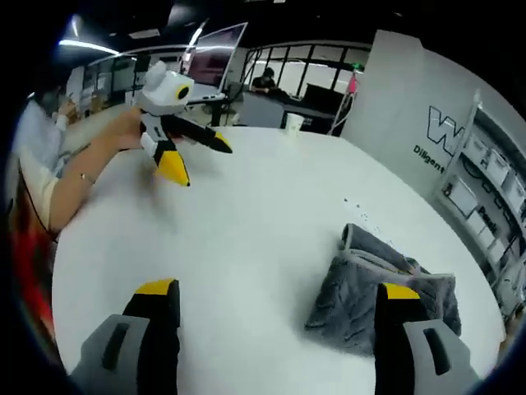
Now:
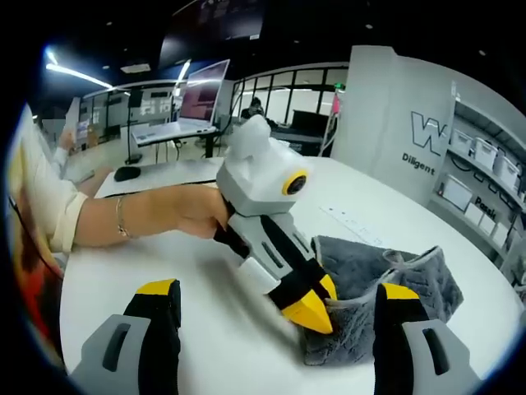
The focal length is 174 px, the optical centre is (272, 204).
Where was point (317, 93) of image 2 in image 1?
[334, 70]
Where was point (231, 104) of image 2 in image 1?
[243, 72]
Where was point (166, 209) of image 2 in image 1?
moved
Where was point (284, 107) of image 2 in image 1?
[298, 79]
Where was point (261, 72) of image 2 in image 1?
[277, 43]
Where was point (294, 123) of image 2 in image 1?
[306, 97]
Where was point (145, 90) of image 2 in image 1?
[153, 55]
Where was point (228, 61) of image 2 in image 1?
[243, 26]
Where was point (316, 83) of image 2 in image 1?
[333, 60]
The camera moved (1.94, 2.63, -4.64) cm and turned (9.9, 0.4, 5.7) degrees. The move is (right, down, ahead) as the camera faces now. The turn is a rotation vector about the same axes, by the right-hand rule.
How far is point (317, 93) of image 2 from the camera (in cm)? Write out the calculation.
Match in image 1: (334, 70)
Lens distortion: too large to triangulate
Depth by eye ≈ 327.9 cm
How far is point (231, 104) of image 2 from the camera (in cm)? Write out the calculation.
Match in image 1: (243, 72)
Lens distortion: too large to triangulate
Depth by eye ≈ 574.2 cm
